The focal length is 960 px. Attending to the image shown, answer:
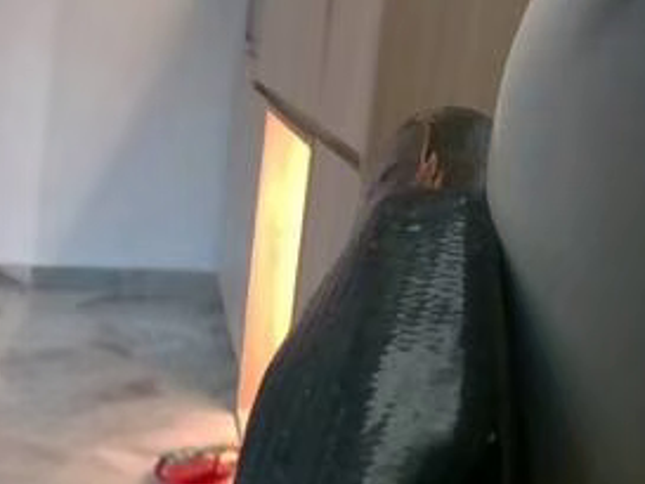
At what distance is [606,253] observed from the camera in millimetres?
67

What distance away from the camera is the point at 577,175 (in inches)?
2.61

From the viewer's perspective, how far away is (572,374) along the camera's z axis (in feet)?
0.23

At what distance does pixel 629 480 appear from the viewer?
0.237 ft

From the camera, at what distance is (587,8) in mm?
63

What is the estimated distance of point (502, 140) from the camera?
0.07 metres
